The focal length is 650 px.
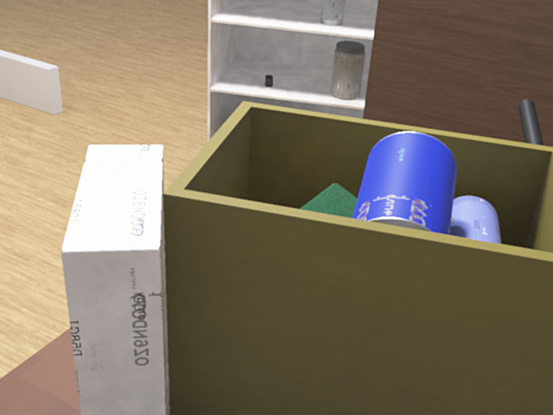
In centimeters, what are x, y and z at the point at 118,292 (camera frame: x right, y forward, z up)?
(-9.9, 41.2, -5.3)

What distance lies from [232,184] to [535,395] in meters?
0.31

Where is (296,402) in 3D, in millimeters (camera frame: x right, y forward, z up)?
(16, 527, -158)

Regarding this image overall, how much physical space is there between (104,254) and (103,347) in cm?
7.4

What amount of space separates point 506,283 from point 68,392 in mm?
391

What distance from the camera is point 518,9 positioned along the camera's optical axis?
1.05m

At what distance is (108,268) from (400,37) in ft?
2.95

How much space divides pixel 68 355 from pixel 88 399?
0.622ft

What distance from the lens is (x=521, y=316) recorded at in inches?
17.29

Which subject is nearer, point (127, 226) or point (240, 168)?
point (127, 226)

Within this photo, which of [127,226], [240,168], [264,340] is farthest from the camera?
[240,168]

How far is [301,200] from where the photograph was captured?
65.6cm

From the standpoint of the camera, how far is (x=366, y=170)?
52.3 centimetres

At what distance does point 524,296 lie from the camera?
0.43 m

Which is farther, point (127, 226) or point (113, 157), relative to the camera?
point (113, 157)

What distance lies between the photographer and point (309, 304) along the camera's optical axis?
47.8 centimetres

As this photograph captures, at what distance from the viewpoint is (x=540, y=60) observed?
1.06 m

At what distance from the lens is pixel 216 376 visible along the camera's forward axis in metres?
0.54

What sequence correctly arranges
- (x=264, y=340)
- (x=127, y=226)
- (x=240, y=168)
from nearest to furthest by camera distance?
(x=127, y=226), (x=264, y=340), (x=240, y=168)

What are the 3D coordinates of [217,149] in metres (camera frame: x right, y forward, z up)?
(-0.048, 0.536, 0.048)

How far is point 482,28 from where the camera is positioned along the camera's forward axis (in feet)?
3.57

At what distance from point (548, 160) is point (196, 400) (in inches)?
14.71
